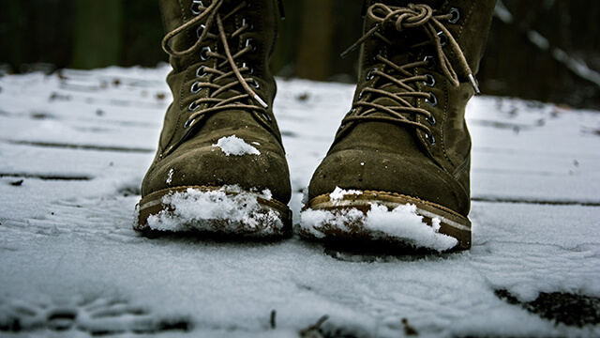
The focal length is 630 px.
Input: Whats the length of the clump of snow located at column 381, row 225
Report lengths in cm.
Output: 9.9 cm
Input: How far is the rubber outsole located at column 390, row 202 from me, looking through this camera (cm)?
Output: 40.2 cm
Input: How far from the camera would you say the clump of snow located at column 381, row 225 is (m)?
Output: 0.388 m
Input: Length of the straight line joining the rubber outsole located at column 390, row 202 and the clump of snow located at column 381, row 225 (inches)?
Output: 0.8 in
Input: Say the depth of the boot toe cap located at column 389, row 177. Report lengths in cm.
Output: 41.4 cm
